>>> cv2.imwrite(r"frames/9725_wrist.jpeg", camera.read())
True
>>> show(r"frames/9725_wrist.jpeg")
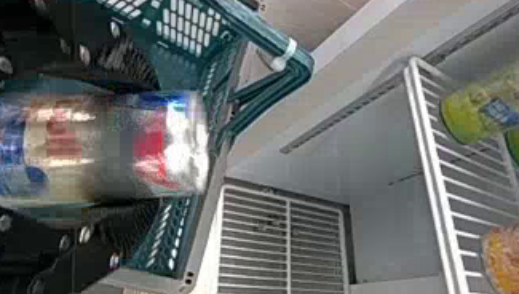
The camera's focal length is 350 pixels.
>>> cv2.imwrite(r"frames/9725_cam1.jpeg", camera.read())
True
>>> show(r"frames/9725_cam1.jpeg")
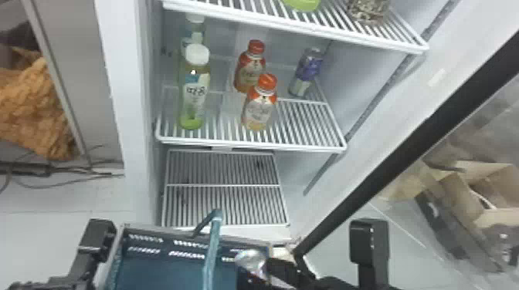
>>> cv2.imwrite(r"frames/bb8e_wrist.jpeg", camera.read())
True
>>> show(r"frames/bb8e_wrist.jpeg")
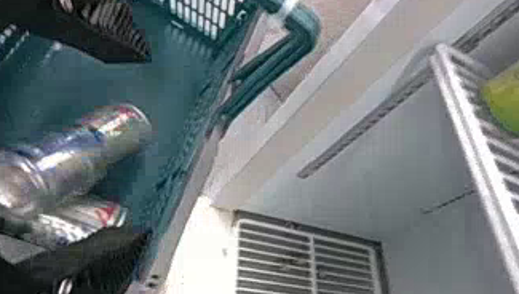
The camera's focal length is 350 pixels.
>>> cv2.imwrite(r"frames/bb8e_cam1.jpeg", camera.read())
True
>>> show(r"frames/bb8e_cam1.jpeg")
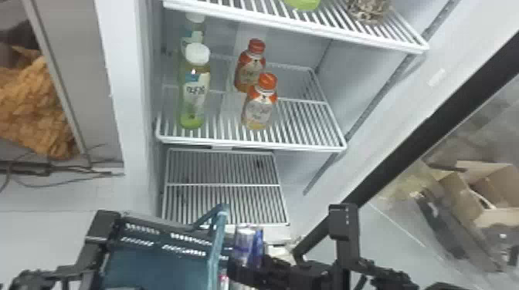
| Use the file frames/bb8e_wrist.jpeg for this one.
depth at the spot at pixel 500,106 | 283mm |
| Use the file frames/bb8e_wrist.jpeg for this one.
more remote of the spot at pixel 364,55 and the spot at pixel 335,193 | The spot at pixel 335,193 |
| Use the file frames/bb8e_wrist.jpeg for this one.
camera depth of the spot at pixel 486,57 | 345mm |
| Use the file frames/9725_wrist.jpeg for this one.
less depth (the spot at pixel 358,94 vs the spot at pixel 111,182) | The spot at pixel 111,182 |
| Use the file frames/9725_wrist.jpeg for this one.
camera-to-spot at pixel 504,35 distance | 353mm |
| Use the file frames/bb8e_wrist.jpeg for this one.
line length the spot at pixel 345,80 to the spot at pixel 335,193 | 278mm |
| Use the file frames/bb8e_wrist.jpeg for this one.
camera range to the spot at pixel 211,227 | 633mm |
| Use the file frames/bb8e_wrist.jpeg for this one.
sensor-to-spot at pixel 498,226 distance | 223mm |
